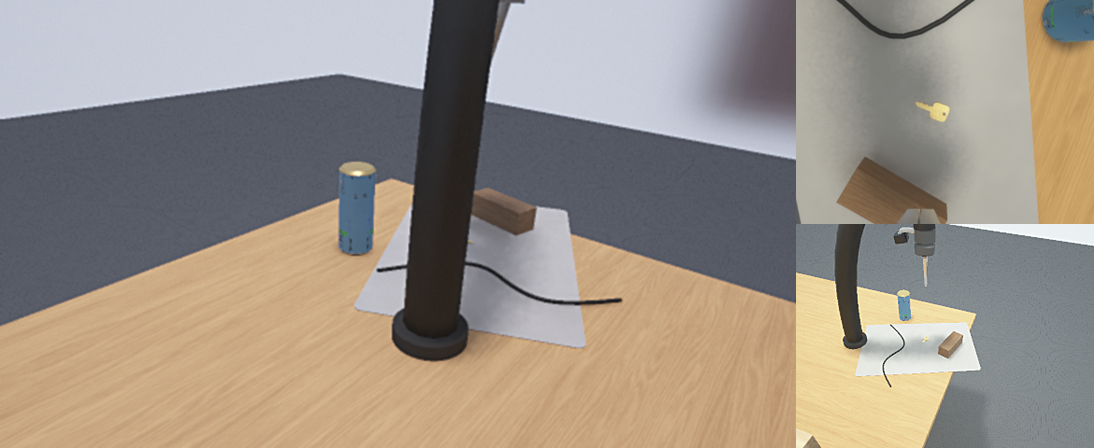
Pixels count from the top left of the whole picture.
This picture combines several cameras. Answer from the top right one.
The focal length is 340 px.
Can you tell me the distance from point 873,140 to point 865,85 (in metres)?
0.065

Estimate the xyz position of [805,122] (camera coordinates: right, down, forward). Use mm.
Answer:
(-161, 12, 394)

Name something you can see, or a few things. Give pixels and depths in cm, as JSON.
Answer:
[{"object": "key", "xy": [936, 110], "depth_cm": 39.1}, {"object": "block", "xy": [885, 196], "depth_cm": 36.7}]

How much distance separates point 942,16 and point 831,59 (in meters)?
0.132

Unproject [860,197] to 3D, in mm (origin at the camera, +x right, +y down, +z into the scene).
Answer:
(-90, 91, 366)

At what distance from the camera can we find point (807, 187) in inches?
16.05

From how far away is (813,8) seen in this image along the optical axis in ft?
1.219

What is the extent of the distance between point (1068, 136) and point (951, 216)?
16.8 cm

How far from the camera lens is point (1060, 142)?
15.92 inches

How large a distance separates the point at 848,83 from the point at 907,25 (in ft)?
0.306

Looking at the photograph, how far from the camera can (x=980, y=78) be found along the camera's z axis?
38.8 centimetres

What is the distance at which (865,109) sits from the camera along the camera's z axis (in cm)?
39.2

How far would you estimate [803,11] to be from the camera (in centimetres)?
37.2

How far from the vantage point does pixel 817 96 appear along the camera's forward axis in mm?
389

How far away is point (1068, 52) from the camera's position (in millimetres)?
386
